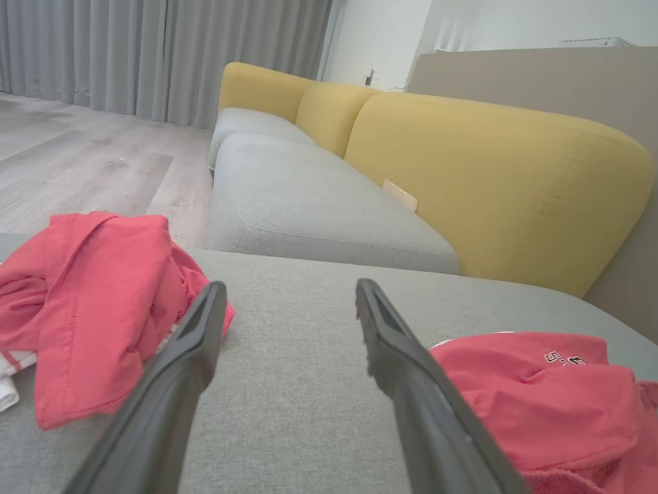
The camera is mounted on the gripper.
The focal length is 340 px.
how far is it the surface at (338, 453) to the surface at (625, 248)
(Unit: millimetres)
roughly 943 mm
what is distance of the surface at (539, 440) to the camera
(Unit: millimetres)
roughly 231 mm
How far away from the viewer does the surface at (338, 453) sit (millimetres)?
roughly 217 mm
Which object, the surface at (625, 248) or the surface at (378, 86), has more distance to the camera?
the surface at (378, 86)
